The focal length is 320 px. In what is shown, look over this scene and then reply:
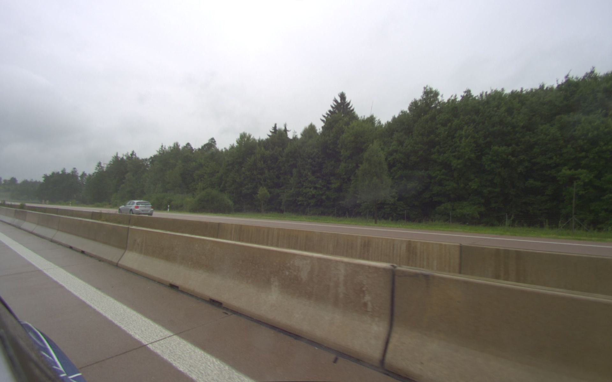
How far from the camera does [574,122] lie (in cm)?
3286

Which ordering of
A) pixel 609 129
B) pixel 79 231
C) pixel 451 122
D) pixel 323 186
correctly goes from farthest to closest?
pixel 323 186 → pixel 451 122 → pixel 609 129 → pixel 79 231

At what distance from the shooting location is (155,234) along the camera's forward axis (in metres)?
10.7

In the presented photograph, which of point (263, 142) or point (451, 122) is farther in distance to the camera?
point (263, 142)

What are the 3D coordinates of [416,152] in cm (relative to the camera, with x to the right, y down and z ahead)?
(1529, -489, 4219)

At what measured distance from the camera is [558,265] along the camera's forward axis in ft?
12.4

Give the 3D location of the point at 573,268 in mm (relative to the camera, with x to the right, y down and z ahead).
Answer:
(3148, 884, 3678)

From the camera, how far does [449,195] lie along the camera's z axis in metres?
41.7

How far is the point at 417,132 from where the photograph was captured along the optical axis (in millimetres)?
43627

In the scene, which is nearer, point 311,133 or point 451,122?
point 451,122

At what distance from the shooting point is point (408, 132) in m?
47.1

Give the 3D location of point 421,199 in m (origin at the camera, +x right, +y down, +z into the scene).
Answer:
(15.87, 1.26, 41.98)

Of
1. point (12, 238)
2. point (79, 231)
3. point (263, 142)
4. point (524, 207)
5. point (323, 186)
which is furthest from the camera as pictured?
point (263, 142)

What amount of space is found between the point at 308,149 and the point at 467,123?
26415 millimetres

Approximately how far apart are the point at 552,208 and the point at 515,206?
345 cm

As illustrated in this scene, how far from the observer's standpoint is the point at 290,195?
55025 mm

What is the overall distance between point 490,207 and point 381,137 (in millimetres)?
17879

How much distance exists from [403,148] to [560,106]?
17.5m

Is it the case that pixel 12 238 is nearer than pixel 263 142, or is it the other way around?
pixel 12 238

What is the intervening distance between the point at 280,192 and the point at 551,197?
40.4 m

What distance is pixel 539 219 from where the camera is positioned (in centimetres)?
3496

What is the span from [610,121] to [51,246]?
43235mm

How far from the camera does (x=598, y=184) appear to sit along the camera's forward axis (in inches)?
1187
